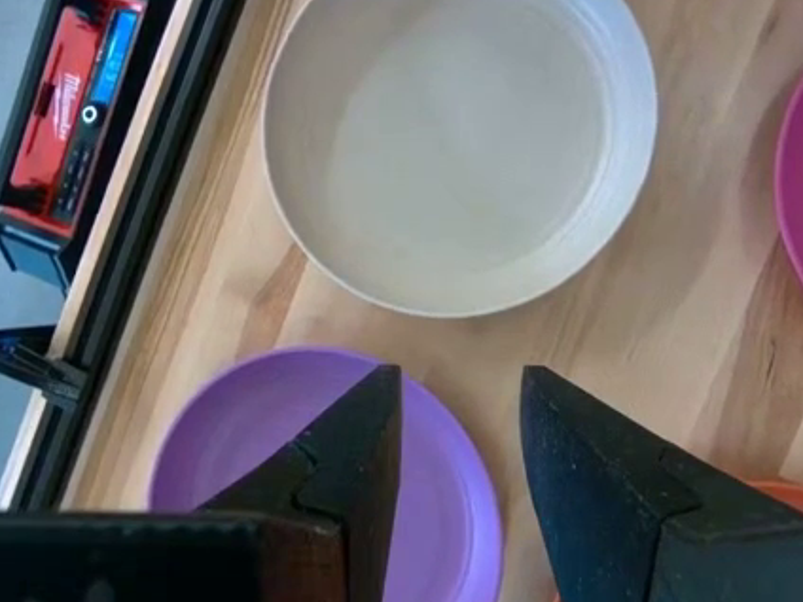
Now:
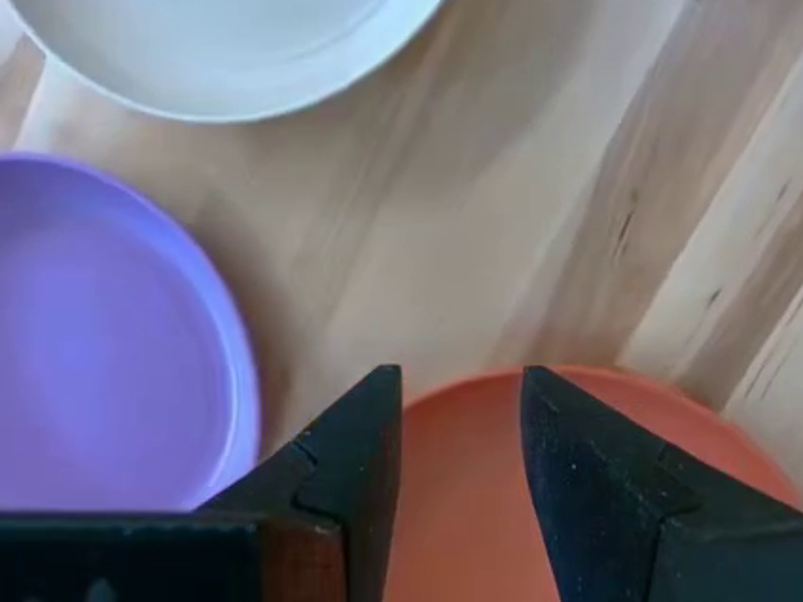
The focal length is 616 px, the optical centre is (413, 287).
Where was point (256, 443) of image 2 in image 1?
[496, 561]
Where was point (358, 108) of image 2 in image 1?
[549, 293]
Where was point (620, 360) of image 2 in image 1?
[782, 470]
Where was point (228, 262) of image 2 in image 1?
[453, 415]
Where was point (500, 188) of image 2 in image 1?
[667, 344]
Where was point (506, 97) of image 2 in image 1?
[663, 277]
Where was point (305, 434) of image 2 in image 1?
on the gripper
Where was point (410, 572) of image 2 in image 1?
out of view
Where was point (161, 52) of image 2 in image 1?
[397, 264]
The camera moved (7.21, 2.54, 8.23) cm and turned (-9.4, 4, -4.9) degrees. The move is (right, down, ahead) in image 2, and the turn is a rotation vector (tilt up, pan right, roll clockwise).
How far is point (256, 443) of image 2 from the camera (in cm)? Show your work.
Same point in image 1: (496, 561)
Lens distortion: small
Without the rotation = (496, 561) rotated by (9.4, -4, 4.9) degrees = (431, 450)
Parallax in x = 431 − 256 = 175 px
Pixels from centre = 431 − 413 = 18 px
Depth = (focal length × move right − pixels from centre × move ahead) ÷ parallax = (616 × 7.21 − 18 × 8.23) ÷ 175 = (4441.36 − 148.14) ÷ 175 = 4293.22 ÷ 175 = 24.5 cm
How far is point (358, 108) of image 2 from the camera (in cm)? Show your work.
Same point in image 1: (549, 293)
Lens distortion: small
Without the rotation = (549, 293) rotated by (9.4, -4, 4.9) degrees = (509, 202)
Parallax in x = 509 − 358 = 151 px
Pixels from centre = 509 − 413 = 96 px
Depth = (focal length × move right − pixels from centre × move ahead) ÷ parallax = (616 × 7.21 − 96 × 8.23) ÷ 151 = (4441.36 − 790.08) ÷ 151 = 3651.28 ÷ 151 = 24.2 cm
